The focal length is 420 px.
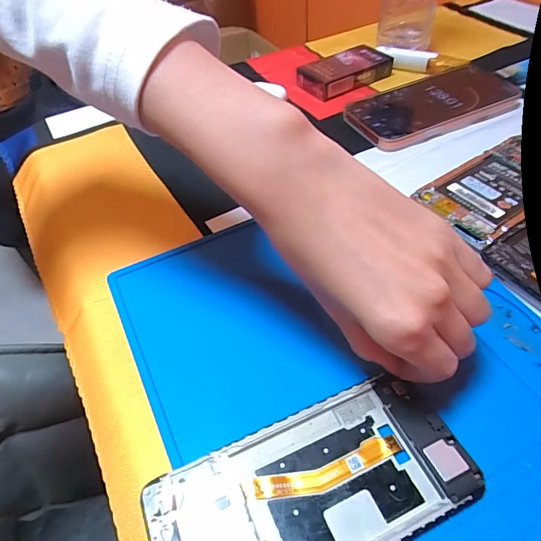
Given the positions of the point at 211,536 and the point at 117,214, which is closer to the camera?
the point at 211,536

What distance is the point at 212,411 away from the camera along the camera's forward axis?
0.232 m

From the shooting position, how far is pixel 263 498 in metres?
0.198

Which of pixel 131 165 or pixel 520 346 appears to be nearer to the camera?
pixel 520 346

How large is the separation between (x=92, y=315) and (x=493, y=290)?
26.4 cm

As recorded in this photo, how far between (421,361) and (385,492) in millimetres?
67

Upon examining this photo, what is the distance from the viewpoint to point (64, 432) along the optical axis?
17.82 inches

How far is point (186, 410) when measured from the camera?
0.233m

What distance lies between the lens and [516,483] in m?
0.201

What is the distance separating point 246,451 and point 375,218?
0.131m

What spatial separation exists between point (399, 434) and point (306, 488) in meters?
0.054

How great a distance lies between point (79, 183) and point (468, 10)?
59.0 centimetres

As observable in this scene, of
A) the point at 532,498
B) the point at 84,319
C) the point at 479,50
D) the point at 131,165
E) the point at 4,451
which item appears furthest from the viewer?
the point at 479,50

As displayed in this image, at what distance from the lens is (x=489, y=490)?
0.200 meters

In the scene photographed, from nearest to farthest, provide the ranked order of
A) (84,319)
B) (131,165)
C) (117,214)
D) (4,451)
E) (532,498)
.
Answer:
(532,498) → (84,319) → (117,214) → (131,165) → (4,451)

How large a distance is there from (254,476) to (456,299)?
12.7cm

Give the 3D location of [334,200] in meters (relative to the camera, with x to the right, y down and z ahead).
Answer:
(0.027, -0.030, 0.178)

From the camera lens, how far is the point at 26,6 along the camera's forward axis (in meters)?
0.183

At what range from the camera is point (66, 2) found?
17.8cm

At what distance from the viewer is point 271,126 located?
0.176 m

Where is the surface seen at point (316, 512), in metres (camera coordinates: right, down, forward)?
(0.021, 0.112, 0.193)

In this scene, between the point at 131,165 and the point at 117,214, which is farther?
the point at 131,165

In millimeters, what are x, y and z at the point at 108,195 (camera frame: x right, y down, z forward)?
(-140, -64, 361)
